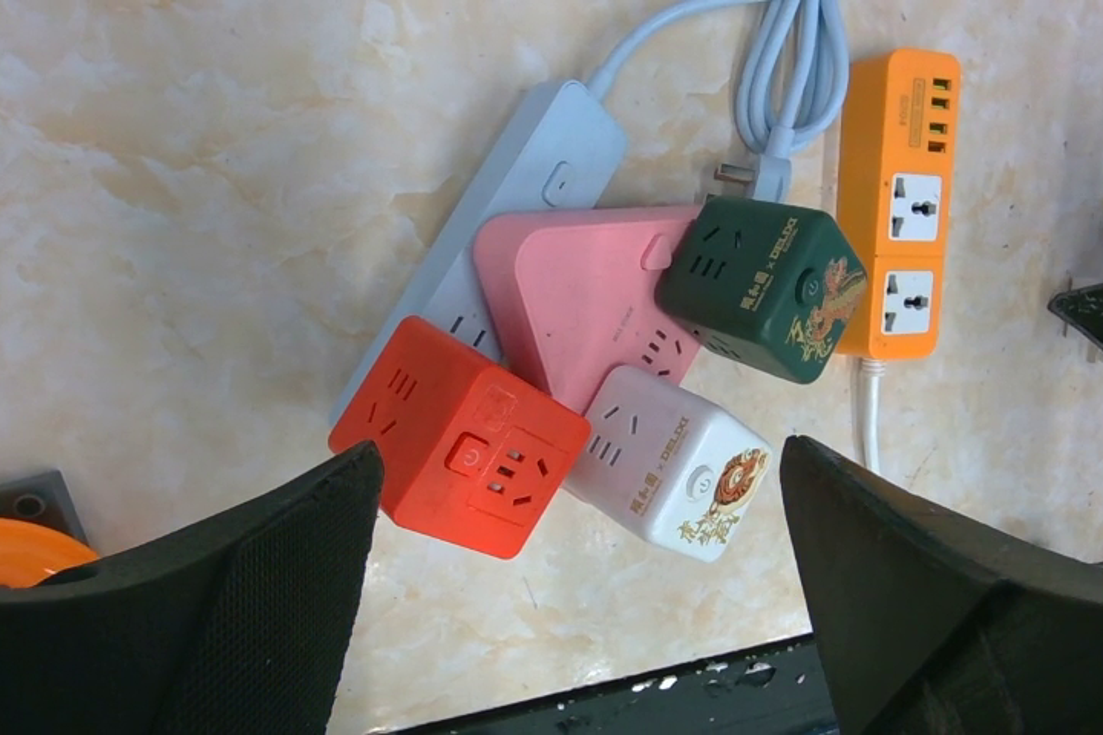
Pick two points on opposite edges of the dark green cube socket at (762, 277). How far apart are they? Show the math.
Actual size ≈ 7.4 cm
Opposite edges: (685, 236), (844, 322)
Apparent size = sqrt((844 - 685)^2 + (322 - 236)^2) = 181 px
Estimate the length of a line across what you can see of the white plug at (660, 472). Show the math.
Actual size ≈ 5.4 cm
Opposite edges: (632, 530), (698, 397)
Apparent size = sqrt((698 - 632)^2 + (530 - 397)^2) = 148 px
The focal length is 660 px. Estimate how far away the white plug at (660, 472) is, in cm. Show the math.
Depth = focal length * actual size / apparent size = 660 * 5.4 / 148 = 24.1 cm
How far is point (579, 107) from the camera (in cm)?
26.7
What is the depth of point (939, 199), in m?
0.349
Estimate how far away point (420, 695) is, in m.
0.318
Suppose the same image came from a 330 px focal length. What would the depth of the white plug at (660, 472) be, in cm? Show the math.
Depth = focal length * actual size / apparent size = 330 * 5.4 / 148 = 12.0 cm
